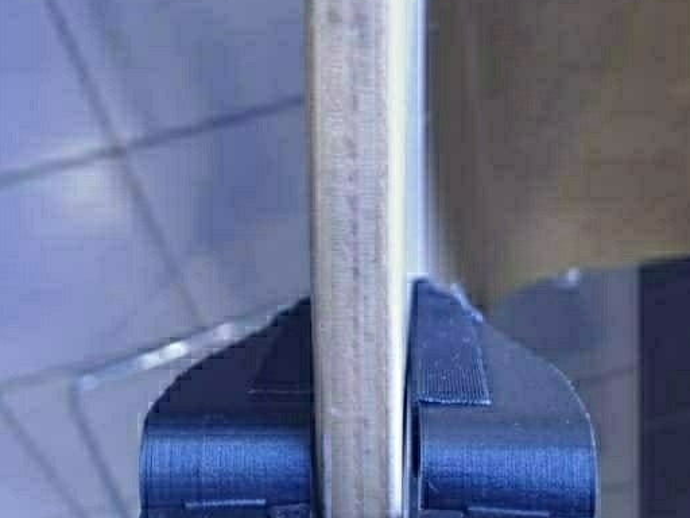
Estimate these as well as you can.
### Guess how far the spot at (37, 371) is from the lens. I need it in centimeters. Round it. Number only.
104

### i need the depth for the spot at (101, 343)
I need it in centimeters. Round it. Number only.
102

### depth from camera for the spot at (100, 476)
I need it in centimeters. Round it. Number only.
112

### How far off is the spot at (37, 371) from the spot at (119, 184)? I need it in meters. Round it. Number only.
0.26

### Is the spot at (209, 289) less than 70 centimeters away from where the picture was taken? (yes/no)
no

